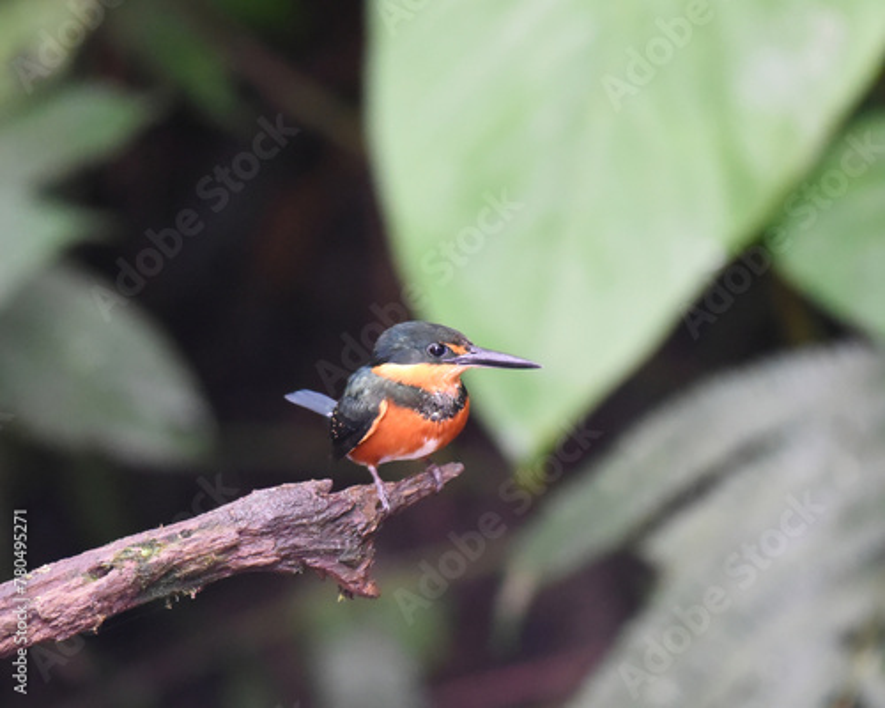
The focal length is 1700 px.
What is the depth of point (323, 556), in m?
0.51
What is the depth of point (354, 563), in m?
0.52
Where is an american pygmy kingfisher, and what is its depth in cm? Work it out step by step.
Pixel: (404, 397)
Edge pixels: (333, 445), (480, 347)
Span in the image = √((480 - 333)² + (445 - 347)²) = 177 px
Real span ≈ 6.0 cm
Distance from the camera = focal length × real span / span in the image = 1700 × 6.0 / 177 = 57.6 cm
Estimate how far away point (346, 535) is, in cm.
52.3
